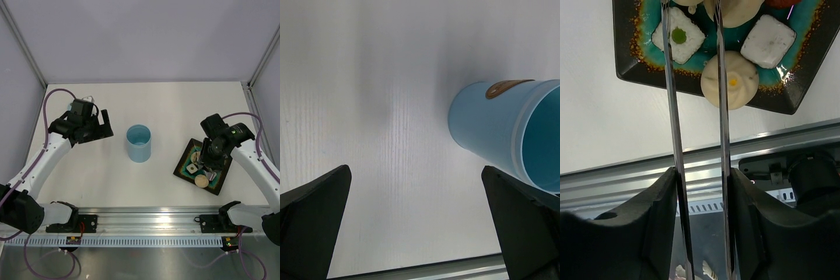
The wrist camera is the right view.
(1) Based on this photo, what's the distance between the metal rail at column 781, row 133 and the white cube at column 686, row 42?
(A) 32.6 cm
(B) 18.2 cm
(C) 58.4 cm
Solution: B
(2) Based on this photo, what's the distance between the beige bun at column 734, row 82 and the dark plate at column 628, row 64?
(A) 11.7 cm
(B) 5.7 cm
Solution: A
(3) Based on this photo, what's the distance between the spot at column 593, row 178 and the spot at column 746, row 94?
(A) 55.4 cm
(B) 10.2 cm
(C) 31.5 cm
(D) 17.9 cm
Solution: C
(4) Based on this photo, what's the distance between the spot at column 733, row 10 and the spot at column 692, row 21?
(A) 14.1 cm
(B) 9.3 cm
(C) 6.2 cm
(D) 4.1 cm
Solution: D
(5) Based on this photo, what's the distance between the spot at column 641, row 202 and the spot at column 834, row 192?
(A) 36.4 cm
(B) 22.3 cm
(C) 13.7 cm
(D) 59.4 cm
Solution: B
